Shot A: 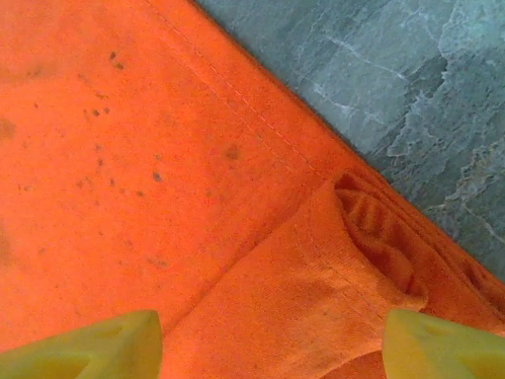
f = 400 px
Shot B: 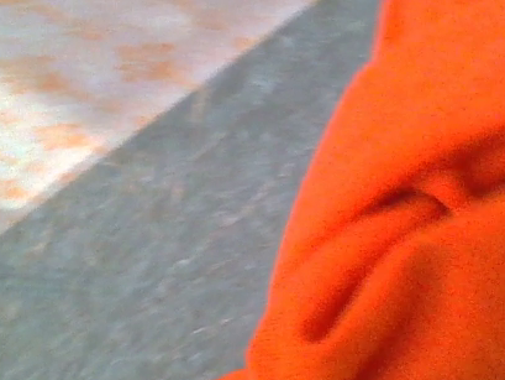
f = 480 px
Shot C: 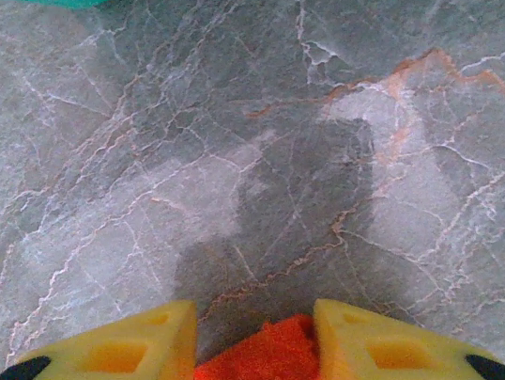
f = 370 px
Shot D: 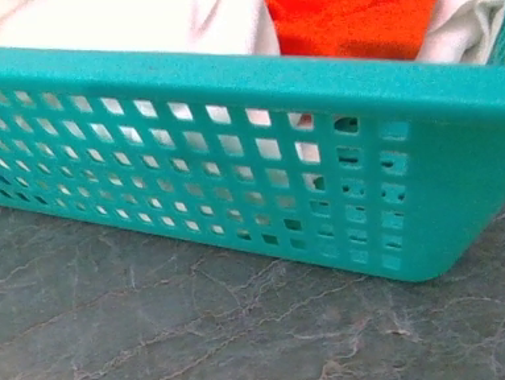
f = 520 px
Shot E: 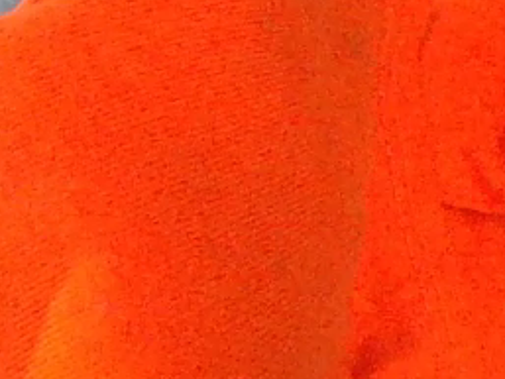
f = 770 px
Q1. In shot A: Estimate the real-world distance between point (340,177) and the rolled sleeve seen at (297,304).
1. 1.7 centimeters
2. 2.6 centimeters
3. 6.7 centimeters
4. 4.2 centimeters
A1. 4

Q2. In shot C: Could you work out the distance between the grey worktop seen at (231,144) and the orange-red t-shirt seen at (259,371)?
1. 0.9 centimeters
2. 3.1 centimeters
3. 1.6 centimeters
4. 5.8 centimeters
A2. 4

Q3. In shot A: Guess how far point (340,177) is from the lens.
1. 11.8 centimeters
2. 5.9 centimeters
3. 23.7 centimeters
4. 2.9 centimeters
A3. 1

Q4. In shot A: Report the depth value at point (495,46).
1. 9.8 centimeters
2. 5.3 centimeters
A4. 1

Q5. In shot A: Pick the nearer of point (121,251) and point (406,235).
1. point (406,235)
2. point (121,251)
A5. 1

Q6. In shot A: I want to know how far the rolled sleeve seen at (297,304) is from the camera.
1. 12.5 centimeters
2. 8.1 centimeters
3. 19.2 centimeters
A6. 1

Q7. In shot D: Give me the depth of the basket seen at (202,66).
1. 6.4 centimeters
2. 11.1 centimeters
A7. 2

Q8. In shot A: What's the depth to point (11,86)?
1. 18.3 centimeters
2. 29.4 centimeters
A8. 1

